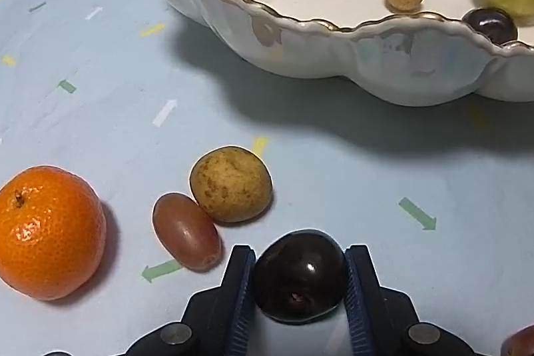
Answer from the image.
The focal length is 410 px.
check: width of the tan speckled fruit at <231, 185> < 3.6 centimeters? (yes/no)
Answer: yes
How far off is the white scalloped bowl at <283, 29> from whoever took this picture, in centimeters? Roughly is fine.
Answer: 12 centimeters
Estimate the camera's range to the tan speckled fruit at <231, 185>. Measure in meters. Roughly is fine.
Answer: 0.13 meters
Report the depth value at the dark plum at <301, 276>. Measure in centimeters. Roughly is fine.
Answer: 11 centimeters
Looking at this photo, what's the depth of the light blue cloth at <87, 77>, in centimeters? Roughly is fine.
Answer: 19 centimeters
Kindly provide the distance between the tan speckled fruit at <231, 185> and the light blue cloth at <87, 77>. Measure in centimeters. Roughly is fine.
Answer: 12 centimeters
